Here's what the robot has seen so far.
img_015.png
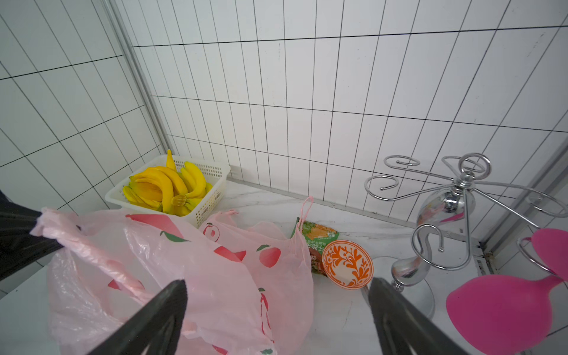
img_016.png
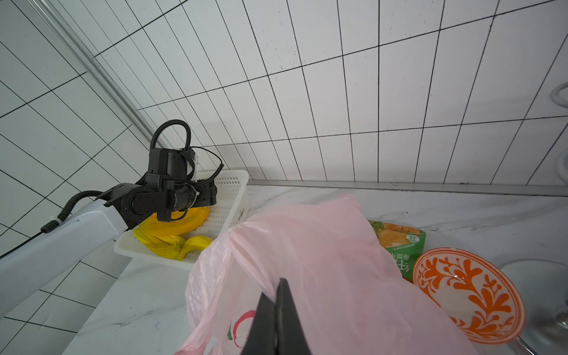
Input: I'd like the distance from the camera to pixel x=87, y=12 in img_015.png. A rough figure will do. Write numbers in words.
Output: six hundred seventeen millimetres
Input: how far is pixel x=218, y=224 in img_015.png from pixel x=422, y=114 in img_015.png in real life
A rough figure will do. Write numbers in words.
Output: six hundred two millimetres
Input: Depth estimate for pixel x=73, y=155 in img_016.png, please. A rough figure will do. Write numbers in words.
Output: five hundred fifty-three millimetres
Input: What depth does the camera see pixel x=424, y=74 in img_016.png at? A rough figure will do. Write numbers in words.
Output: three hundred thirty-seven millimetres
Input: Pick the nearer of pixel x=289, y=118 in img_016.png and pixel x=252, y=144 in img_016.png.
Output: pixel x=289, y=118 in img_016.png
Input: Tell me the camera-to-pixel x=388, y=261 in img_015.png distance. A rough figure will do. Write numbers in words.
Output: five hundred millimetres
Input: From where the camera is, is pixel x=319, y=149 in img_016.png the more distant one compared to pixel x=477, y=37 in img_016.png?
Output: yes
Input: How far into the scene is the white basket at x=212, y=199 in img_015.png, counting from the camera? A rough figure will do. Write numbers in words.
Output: six hundred forty-six millimetres
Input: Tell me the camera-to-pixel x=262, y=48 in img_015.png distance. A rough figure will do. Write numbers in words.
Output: five hundred thirty-nine millimetres
